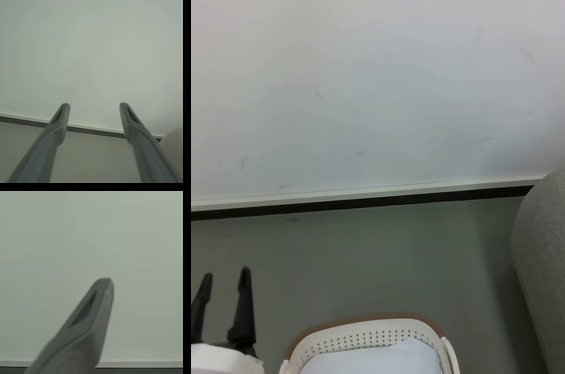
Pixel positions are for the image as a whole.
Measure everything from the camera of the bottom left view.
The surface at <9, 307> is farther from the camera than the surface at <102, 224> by 0.218m.
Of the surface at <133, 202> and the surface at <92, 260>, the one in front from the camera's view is the surface at <133, 202>.
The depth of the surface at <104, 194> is 0.634m.
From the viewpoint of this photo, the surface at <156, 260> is 0.651m away.
